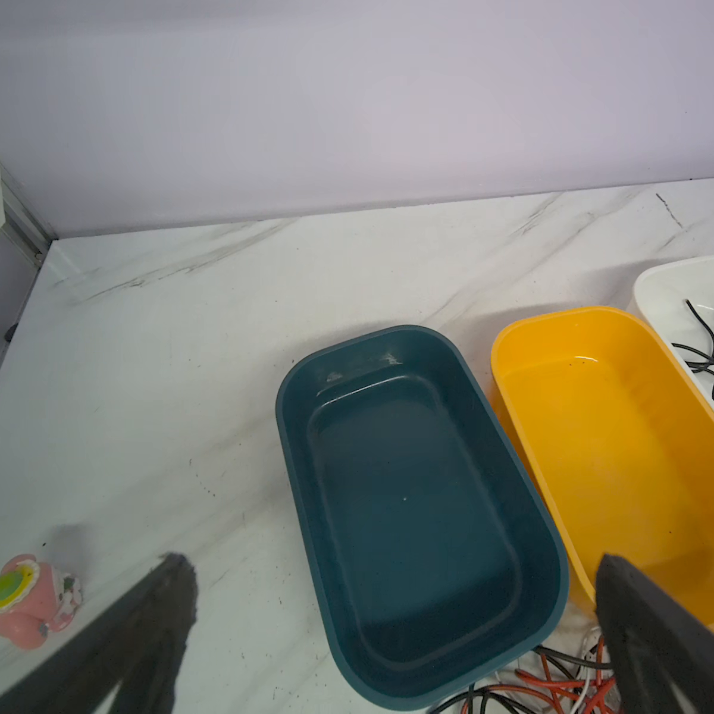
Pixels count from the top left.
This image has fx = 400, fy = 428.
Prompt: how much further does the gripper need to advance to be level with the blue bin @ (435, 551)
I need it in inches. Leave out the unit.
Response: 6.3

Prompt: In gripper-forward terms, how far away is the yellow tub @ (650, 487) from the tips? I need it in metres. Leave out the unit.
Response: 0.205

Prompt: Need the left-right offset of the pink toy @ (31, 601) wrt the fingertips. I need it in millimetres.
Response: 238 to the left

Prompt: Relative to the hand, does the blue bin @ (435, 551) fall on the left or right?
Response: right

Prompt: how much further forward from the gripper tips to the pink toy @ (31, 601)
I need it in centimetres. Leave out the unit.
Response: 10.7

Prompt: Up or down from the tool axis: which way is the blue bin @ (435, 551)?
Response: down

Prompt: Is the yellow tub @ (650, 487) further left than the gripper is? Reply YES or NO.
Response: NO

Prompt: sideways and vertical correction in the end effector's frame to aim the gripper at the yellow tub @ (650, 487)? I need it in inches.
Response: 8.9 to the right, 6.8 down

